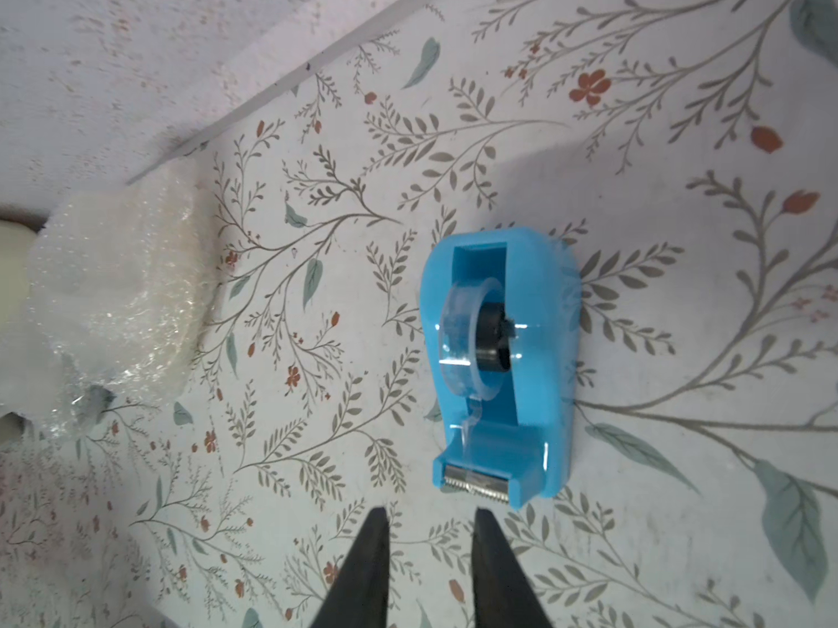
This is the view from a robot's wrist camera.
> Is the width of the bubble wrap at 122,256 shorter than 200 mm?
Yes.
> Is the blue tape dispenser to the right of the bubble wrap at 122,256 or to the left of it, in the image?
Right.
> Relative to where the bubble wrap at 122,256 is, is the blue tape dispenser closer to the lens or farther from it?
Closer.
